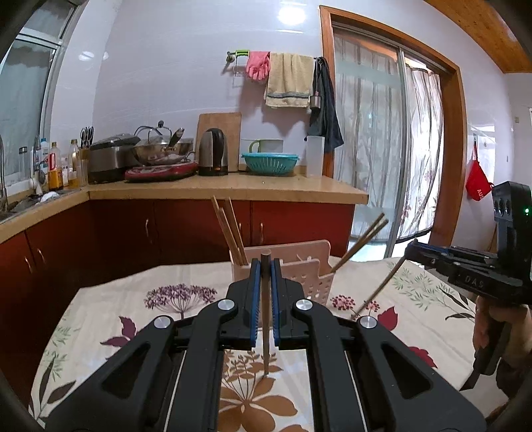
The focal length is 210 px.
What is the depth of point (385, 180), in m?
1.409
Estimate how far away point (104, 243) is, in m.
0.694
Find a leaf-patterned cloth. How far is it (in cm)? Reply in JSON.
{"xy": [422, 309], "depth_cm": 33.4}
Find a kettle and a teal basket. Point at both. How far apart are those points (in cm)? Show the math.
Kettle: at (213, 146), depth ≈ 86.6 cm
Teal basket: at (268, 164), depth ≈ 92.2 cm
Offset in the image plane ≈ 26.1 cm
Depth offset = 92.2 - 86.6 = 5.6 cm
Straight-line distance = sqrt(offset in the image plane^2 + depth offset^2) = sqrt(26.1^2 + 5.6^2) = 26.7 cm
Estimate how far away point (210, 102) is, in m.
1.052
